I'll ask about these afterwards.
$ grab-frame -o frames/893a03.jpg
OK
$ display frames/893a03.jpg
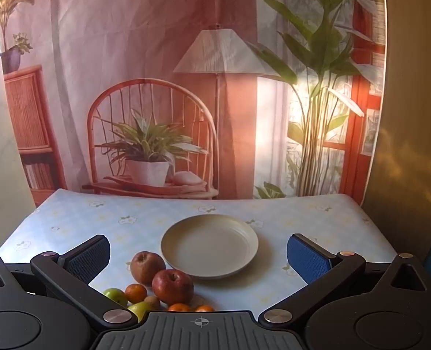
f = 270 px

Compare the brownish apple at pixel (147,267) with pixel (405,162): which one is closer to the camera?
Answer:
The brownish apple at pixel (147,267)
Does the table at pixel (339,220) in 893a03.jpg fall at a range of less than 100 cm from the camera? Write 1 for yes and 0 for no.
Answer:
1
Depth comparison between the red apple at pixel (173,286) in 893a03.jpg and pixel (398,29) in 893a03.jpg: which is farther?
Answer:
Pixel (398,29) in 893a03.jpg
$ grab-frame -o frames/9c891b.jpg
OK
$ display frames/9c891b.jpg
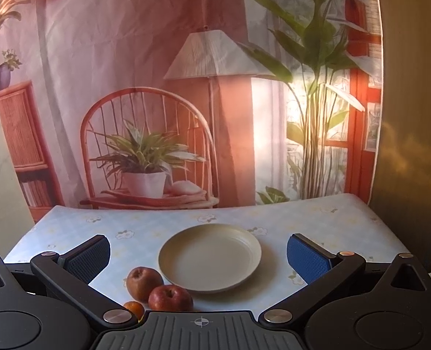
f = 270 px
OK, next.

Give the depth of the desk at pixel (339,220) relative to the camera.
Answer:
59.1 cm
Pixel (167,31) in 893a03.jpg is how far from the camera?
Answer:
63.9 cm
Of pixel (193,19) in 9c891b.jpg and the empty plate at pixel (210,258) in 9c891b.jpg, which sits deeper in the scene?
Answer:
Pixel (193,19) in 9c891b.jpg
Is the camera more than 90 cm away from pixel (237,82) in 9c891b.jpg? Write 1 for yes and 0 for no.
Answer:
0
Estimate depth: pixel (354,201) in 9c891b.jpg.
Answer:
66.2 cm
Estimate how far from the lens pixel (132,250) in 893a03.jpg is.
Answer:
54.5 cm
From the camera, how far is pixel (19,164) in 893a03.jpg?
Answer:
98.6 cm
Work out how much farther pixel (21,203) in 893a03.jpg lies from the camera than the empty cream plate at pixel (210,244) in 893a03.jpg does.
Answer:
47.6 cm
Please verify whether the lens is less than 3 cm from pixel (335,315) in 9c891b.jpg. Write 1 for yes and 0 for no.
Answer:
0
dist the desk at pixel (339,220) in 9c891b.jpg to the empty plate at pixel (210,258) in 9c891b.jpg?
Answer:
31.6 cm
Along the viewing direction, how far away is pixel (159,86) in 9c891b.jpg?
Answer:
67.8 cm
